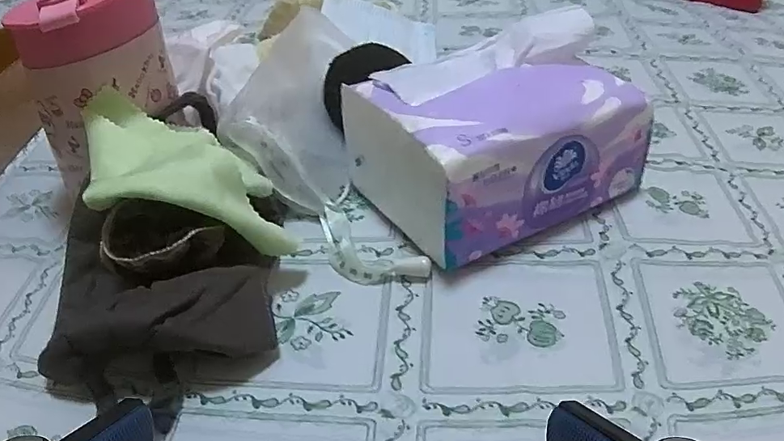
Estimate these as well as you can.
The purple tissue pack is at a depth of 253 mm.
The pink tumbler is at a depth of 272 mm.
From the image, the width of the purple tissue pack is estimated at 84 mm.
The vector from the pink tumbler @ [89, 35] to the purple tissue pack @ [511, 154] has a length of 214 mm.
